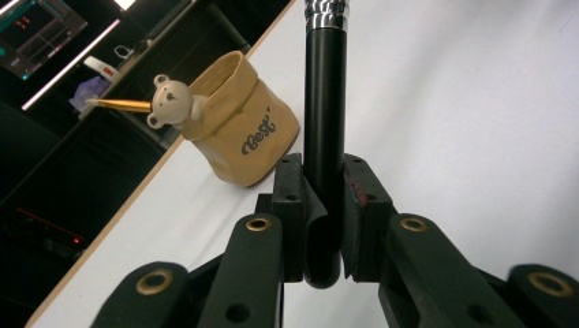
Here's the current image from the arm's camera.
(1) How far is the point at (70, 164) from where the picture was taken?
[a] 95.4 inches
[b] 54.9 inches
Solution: b
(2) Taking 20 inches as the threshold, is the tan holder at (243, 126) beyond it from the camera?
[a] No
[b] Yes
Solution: a
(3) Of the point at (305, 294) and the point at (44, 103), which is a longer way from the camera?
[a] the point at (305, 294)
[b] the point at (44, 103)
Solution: b
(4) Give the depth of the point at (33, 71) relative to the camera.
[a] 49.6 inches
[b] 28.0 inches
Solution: a
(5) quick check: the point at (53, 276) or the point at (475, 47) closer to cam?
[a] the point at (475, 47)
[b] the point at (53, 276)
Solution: a
